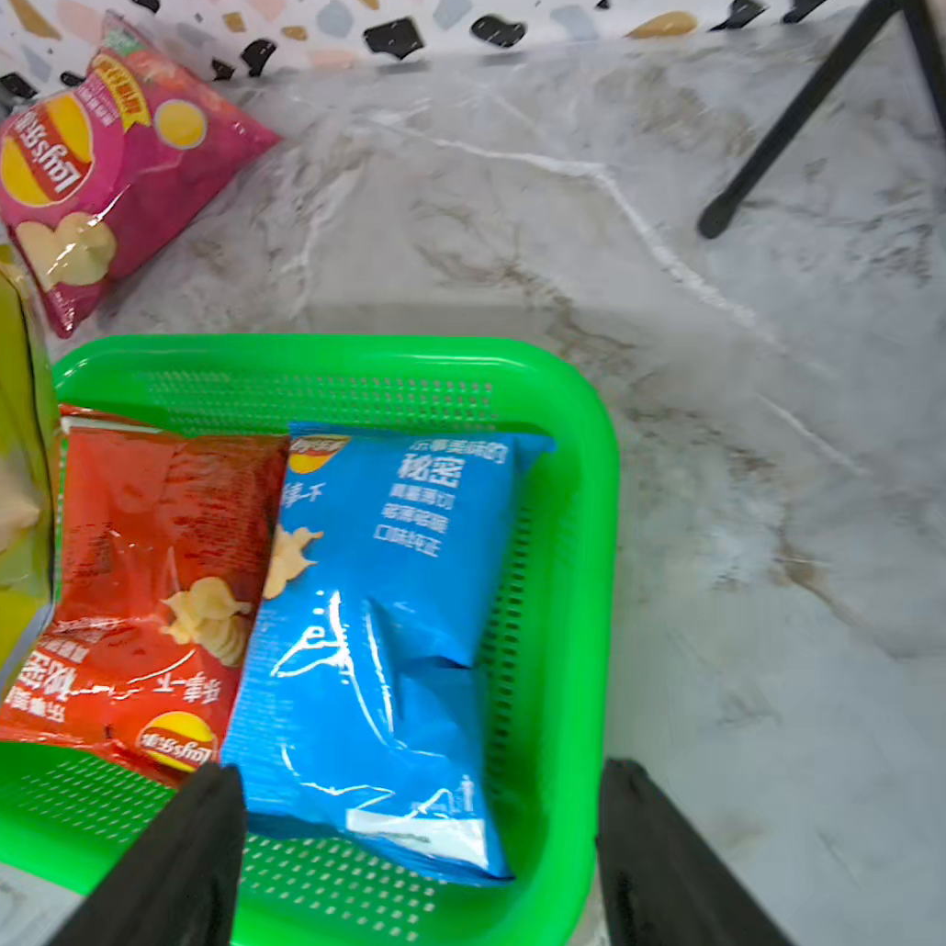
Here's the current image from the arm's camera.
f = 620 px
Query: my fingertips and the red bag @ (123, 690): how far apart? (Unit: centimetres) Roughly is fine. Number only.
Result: 29
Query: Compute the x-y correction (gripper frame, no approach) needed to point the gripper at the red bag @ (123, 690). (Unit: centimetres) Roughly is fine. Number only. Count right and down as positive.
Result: [-16, 17]
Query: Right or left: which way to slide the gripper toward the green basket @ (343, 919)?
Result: left
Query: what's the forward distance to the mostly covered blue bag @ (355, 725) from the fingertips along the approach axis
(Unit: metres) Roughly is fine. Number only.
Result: 0.14
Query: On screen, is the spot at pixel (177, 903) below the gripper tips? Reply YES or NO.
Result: YES.
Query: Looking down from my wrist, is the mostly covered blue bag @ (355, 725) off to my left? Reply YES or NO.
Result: YES.
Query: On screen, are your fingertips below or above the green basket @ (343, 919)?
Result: Above.
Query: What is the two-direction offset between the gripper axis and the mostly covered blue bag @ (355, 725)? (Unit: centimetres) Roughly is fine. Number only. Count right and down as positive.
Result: [-3, 15]
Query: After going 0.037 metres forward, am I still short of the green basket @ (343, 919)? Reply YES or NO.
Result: YES.
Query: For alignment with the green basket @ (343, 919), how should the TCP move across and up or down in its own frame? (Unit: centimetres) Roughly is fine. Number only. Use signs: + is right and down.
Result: [-3, 19]
